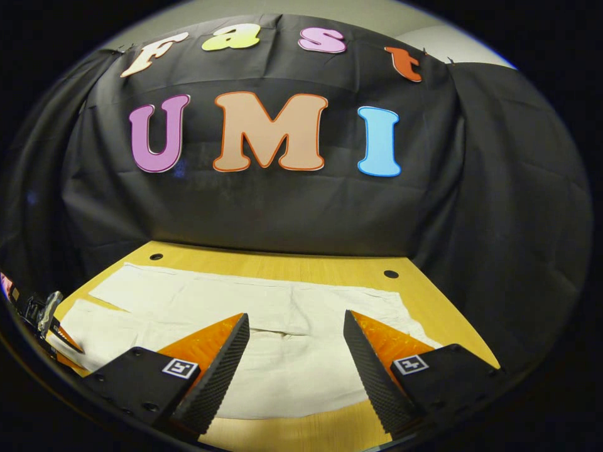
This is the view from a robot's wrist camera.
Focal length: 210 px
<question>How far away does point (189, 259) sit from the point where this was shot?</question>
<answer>57.3 centimetres</answer>
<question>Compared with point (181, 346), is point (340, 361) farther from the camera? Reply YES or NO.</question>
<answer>YES</answer>
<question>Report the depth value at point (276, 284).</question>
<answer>50.7 centimetres</answer>
